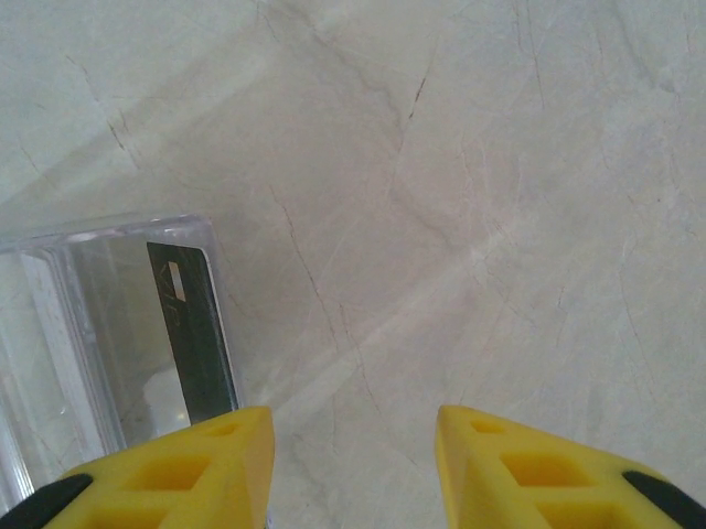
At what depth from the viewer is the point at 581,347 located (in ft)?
0.730

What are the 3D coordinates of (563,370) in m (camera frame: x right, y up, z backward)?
(0.111, -0.054, -0.221)

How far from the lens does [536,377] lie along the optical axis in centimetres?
21.7

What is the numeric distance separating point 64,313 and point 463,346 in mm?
162

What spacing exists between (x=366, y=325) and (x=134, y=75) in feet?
0.415

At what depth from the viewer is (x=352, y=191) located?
0.173m

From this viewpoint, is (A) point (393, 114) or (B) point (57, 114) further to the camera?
(A) point (393, 114)

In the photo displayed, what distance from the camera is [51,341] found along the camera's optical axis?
0.150 m

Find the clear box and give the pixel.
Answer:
(67, 330)

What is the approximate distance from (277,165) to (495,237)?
0.102m

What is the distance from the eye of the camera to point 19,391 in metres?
0.149

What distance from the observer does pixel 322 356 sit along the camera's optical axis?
18.1 cm

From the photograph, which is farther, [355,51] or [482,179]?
[482,179]

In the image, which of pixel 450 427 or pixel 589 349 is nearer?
pixel 450 427

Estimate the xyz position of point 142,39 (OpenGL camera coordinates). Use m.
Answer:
(-0.069, 0.076, -0.144)

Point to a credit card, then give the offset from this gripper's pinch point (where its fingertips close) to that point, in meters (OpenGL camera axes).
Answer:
(196, 336), offset (-0.050, 0.012, -0.047)

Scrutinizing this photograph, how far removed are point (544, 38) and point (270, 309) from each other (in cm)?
16.6

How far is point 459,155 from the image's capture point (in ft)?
0.606

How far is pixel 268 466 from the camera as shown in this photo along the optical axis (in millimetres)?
89
